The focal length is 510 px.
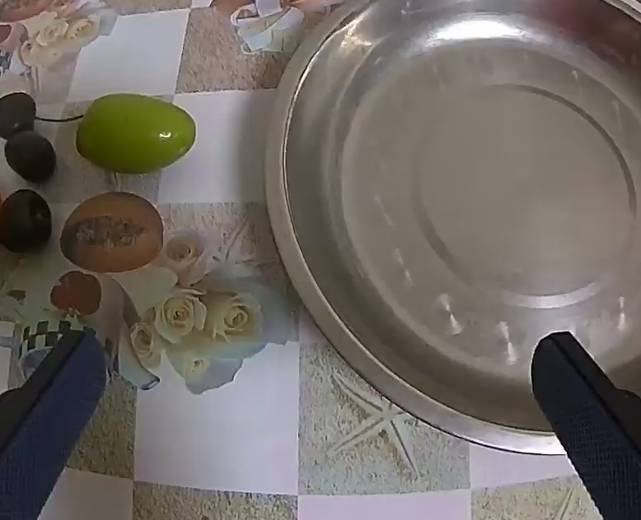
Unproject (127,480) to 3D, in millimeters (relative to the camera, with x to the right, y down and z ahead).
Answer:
(-78, 93, 184)

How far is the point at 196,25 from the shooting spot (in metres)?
0.255

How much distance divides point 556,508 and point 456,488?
1.78 inches

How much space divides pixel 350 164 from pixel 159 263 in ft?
0.312

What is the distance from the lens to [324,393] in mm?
195

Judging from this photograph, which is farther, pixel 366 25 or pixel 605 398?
pixel 366 25

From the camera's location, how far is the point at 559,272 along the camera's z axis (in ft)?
0.675

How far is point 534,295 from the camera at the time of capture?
0.203 meters

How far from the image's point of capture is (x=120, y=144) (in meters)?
0.203

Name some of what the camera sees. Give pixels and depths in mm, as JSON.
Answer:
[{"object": "metal dish", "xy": [516, 194], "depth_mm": 218}]

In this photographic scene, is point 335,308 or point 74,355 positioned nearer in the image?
point 74,355

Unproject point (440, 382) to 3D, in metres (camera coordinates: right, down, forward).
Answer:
(0.044, 0.046, 0.181)

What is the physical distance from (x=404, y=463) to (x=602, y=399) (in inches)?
4.82

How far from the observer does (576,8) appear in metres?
0.225

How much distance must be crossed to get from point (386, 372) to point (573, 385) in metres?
0.084

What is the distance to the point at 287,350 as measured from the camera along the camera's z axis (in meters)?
0.201

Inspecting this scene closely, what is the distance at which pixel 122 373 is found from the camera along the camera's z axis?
19.9cm

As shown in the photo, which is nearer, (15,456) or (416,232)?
(15,456)
